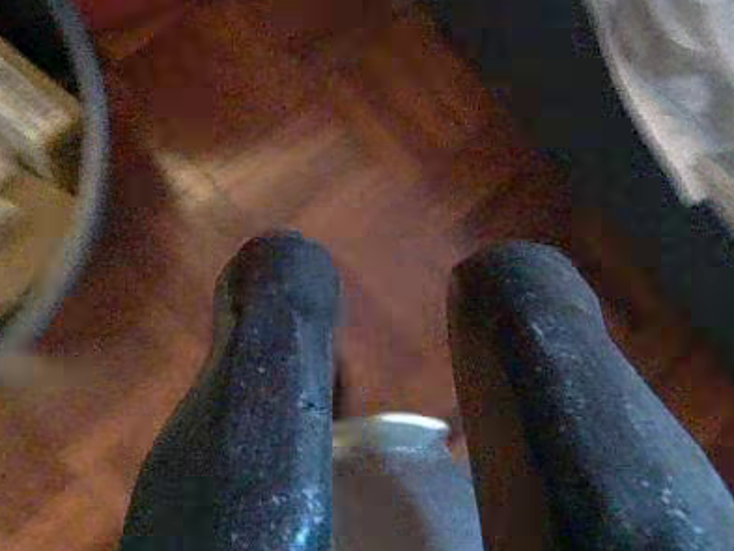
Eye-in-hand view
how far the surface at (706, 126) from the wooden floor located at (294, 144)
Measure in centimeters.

36.3 cm

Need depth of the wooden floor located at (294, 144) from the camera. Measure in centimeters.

68.8 cm

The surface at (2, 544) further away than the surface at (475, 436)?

Yes

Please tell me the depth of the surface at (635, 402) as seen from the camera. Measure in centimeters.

6.7 cm

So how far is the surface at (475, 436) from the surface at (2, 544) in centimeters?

67.6 cm

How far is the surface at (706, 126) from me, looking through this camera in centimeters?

44.4 cm

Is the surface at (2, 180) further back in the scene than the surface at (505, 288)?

Yes

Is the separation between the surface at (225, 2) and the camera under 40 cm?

No

